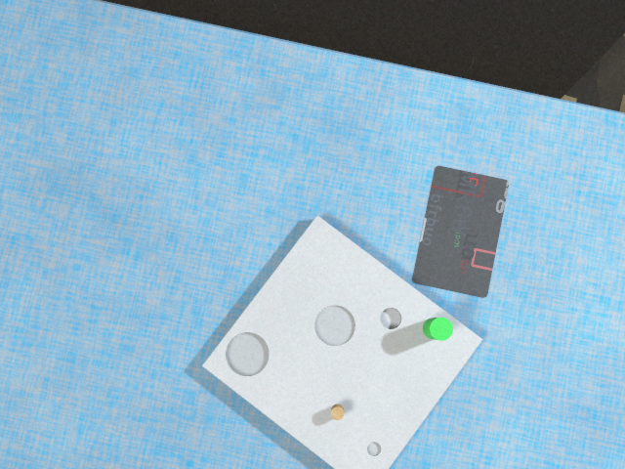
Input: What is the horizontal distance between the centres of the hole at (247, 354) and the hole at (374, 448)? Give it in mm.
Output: 105
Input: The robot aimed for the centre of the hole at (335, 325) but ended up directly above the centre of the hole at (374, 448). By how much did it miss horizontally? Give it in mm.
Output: 85
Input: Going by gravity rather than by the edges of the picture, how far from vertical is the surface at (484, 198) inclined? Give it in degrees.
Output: 90
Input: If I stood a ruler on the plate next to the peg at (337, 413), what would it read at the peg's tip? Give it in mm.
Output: 19
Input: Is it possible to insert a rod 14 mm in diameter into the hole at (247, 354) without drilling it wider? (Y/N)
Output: Y
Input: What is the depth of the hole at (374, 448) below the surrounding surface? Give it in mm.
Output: 4
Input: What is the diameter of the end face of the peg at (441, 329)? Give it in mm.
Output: 14
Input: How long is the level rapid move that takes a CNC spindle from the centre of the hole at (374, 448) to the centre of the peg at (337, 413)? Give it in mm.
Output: 35
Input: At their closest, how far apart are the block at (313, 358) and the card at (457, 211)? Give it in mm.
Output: 5
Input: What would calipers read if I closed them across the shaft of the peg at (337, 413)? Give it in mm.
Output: 9
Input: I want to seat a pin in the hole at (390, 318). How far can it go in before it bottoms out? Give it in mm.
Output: 12
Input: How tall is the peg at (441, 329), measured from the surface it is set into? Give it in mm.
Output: 45
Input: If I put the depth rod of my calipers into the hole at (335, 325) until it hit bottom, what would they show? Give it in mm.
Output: 4
